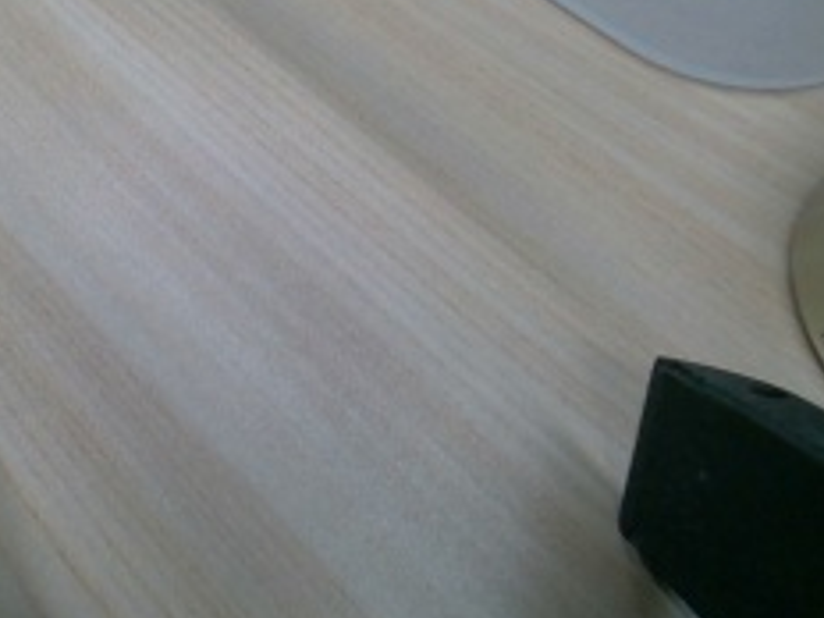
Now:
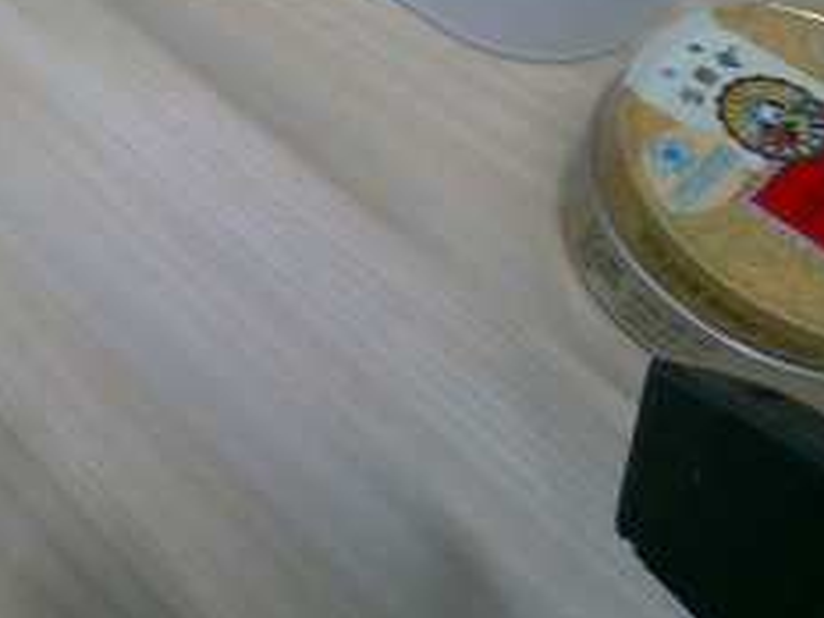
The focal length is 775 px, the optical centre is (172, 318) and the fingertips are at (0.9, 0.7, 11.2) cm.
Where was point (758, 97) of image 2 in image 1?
out of view
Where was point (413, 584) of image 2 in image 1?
out of view
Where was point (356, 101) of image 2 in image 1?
[513, 128]
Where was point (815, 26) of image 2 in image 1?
out of view
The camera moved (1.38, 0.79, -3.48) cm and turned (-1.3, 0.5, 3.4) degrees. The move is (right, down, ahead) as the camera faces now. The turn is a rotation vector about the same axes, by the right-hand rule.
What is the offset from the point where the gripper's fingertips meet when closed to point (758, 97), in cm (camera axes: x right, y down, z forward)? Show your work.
Match in image 1: out of view, so can't triangulate
Depth by eye ≈ 12.7 cm
Right of the camera = (x - centre x) · depth / focal length = (758 - 172) · 12.7 / 775 = 9.6 cm
Down from the camera = (y - centre y) · depth / focal length = (97 - 318) · 12.7 / 775 = -3.6 cm
Offset = (right, down, depth) - fingertips = (9.6, -3.6, 12.7) - (0.9, 0.7, 11.2) = (8.7, -4.3, 1.5) cm
Is that point where the fingertips would close? no
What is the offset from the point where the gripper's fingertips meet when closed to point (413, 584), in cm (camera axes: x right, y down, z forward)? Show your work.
Match in image 1: out of view, so can't triangulate
Depth by eye ≈ 11.8 cm
Right of the camera = (x - centre x) · depth / focal length = (413 - 172) · 11.8 / 775 = 3.7 cm
Down from the camera = (y - centre y) · depth / focal length = (584 - 318) · 11.8 / 775 = 4.1 cm
Offset = (right, down, depth) - fingertips = (3.7, 4.1, 11.8) - (0.9, 0.7, 11.2) = (2.8, 3.4, 0.6) cm
Is that point where the fingertips would close? no
